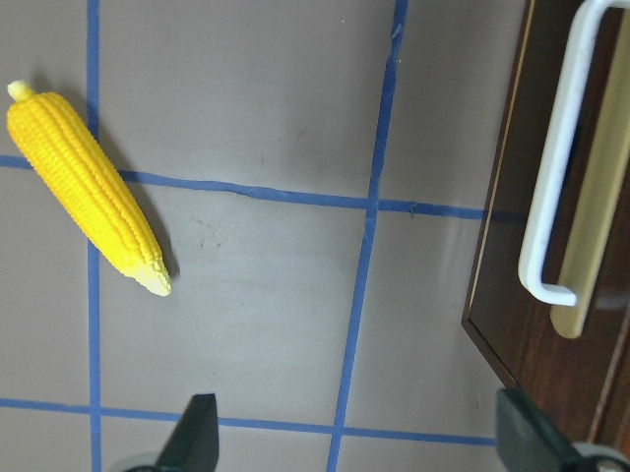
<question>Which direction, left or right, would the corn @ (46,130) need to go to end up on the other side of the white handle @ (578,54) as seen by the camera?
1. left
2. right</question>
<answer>2</answer>
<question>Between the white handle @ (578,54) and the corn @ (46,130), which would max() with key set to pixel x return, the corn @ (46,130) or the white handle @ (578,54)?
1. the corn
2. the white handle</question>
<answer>2</answer>
